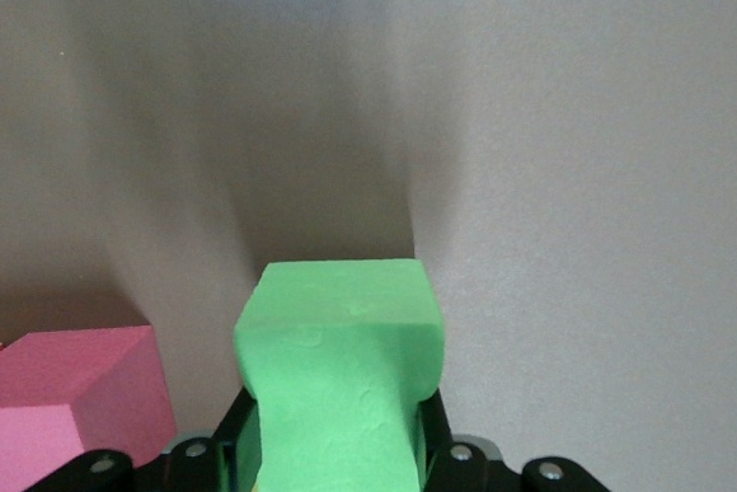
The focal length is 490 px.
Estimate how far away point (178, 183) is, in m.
0.199
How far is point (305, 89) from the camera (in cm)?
18.6
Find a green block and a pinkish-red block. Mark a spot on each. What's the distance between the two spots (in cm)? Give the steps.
Green block: at (338, 341), depth ≈ 13.5 cm
Pinkish-red block: at (59, 396), depth ≈ 16.9 cm
Offset in the image plane ≈ 10.3 cm
Depth offset = 16.9 − 13.5 = 3.4 cm
Total distance = √(offset in the image plane² + depth offset²) = √(10.3² + 3.4²) = 10.8 cm
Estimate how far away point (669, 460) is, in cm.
22.7
